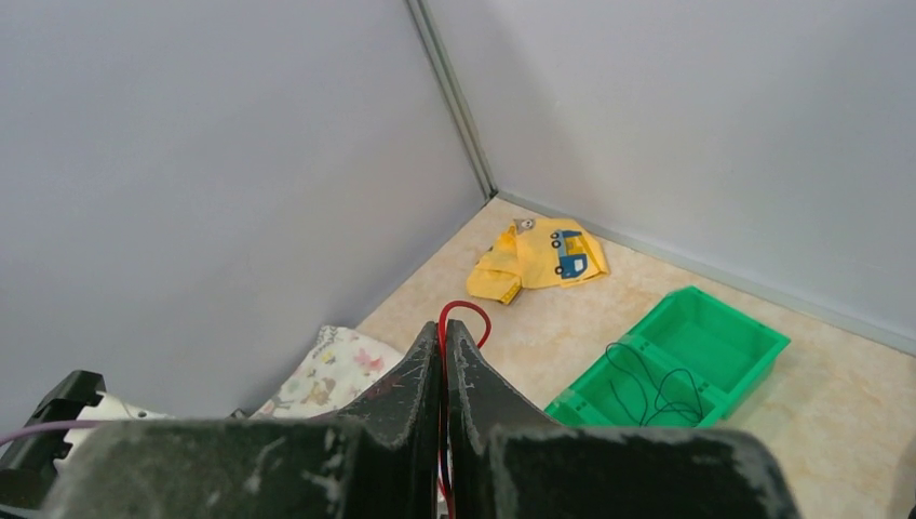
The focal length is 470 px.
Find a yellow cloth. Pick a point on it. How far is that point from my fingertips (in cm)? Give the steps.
Where the fingertips would meet: pixel (445, 327), depth ≈ 14.9 cm
Yellow cloth: pixel (544, 253), depth ≈ 88.9 cm
Ahead = object depth - fingertip depth = 88.9 - 14.9 = 74.0 cm
Right of the fingertips ≈ 16.8 cm
Down from the fingertips ≈ -3.8 cm
Distance = sqrt(ahead^2 + right^2 + down^2) = sqrt(74.0^2 + 16.8^2 + (-3.8)^2) = 76.0 cm
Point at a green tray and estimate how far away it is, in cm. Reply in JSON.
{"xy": [695, 337], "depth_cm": 70.1}
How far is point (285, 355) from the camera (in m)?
0.955
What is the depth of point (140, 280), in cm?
72.8
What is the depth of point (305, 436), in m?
0.032
